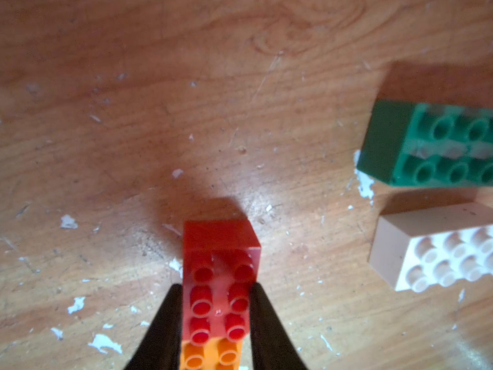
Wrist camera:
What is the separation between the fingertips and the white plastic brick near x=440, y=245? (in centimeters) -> around 11.2 cm
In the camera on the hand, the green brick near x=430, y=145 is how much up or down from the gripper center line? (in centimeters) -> up by 5.8 cm
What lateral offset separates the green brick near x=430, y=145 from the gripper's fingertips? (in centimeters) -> right by 8.4 cm
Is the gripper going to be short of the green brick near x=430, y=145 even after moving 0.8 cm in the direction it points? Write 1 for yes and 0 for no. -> 1
